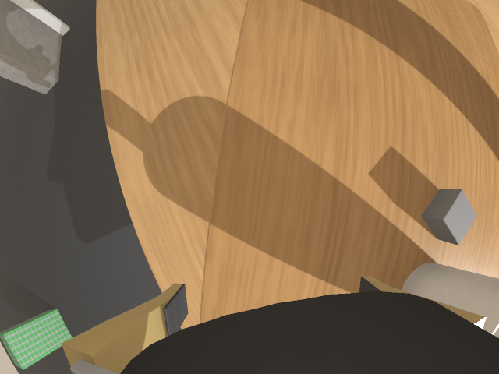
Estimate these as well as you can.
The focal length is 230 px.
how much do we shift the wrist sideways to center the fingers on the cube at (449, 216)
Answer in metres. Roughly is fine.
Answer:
0.13 m to the right
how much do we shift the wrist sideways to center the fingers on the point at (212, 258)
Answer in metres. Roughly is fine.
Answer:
0.04 m to the left
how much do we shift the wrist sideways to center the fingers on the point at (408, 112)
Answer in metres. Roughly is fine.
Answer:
0.12 m to the right
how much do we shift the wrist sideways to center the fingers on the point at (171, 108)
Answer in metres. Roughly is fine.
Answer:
0.08 m to the left
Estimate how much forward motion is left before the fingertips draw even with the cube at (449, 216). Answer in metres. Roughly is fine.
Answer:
0.01 m
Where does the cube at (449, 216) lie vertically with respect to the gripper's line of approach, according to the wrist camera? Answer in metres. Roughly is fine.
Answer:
0.04 m up
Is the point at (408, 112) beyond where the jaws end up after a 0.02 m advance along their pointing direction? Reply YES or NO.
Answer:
YES
